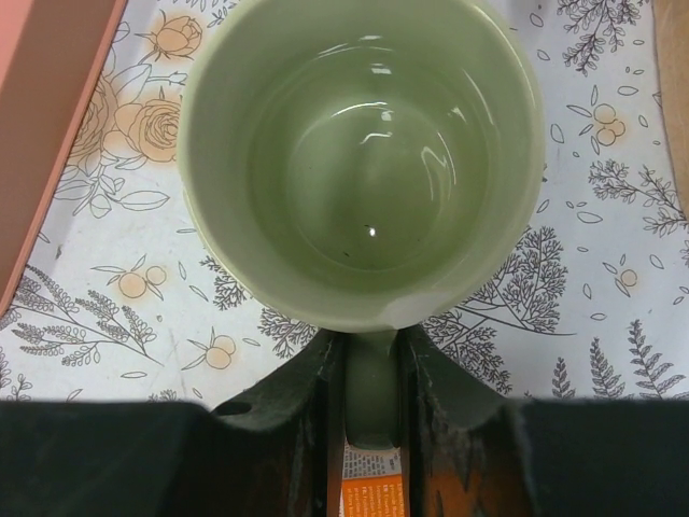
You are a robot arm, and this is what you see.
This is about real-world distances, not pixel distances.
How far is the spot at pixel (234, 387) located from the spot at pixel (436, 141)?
0.131m

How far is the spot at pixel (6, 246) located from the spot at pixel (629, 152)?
0.262m

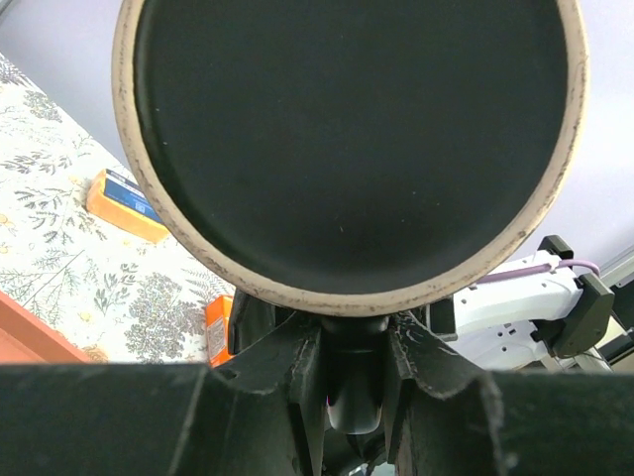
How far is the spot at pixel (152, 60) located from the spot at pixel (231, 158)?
0.025m

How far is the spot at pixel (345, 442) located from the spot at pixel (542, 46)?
0.553m

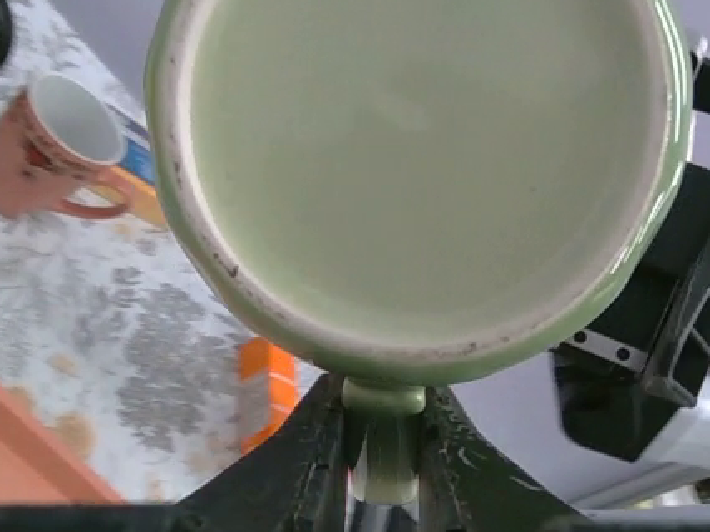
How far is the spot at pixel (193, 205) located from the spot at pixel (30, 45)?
0.584m

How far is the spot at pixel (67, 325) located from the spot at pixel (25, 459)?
0.114m

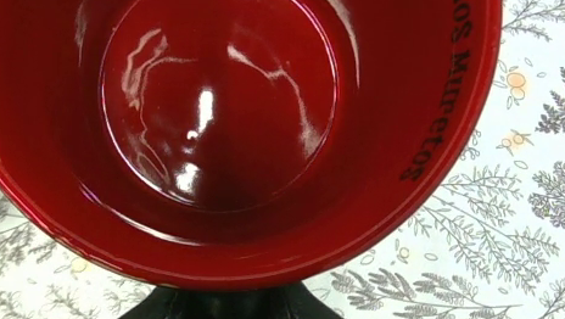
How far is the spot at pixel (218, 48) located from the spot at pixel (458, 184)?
0.240m

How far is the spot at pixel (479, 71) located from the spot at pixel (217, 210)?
0.075m

